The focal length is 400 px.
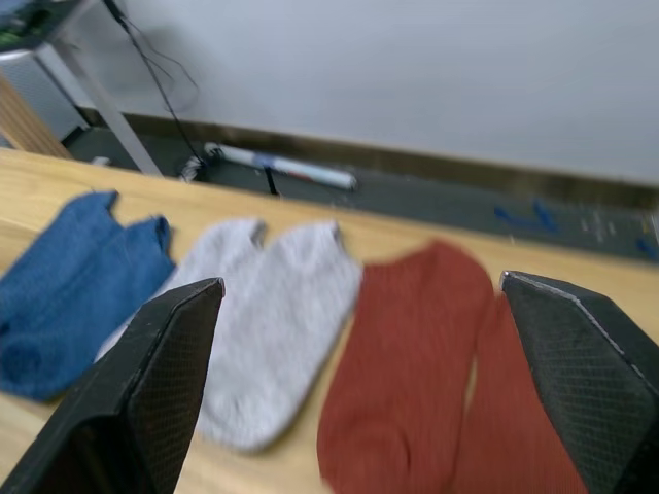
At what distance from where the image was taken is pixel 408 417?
23.6 cm

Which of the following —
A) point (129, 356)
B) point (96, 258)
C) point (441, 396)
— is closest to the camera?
point (129, 356)

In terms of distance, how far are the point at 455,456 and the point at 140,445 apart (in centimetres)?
20.5

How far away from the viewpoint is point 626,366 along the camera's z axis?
6.1 centimetres

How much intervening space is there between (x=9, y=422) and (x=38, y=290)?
11.4 centimetres

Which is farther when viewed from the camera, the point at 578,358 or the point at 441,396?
the point at 441,396

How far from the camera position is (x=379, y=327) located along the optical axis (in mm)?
279

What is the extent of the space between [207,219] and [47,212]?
0.201 m

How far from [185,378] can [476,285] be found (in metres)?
0.249

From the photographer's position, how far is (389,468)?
219mm

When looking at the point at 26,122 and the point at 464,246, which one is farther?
the point at 26,122

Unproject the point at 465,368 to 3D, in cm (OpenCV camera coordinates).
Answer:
(8.3, 8.0, 25.3)

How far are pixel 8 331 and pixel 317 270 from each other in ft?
0.841

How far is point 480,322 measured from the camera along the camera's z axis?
0.888ft

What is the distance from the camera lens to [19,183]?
48.2 cm

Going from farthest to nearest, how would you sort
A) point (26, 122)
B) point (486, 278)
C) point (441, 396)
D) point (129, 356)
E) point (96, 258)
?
point (26, 122)
point (96, 258)
point (486, 278)
point (441, 396)
point (129, 356)

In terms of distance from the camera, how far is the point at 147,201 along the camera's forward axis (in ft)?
1.351

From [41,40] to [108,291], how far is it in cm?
86.8

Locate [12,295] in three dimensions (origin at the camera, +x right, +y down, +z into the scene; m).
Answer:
(-0.280, 0.047, 0.346)

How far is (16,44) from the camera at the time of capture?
0.884 meters

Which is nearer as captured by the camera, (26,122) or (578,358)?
(578,358)

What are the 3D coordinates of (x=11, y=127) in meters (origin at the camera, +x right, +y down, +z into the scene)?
(-0.418, -0.149, 0.516)

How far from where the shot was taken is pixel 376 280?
30.1 centimetres
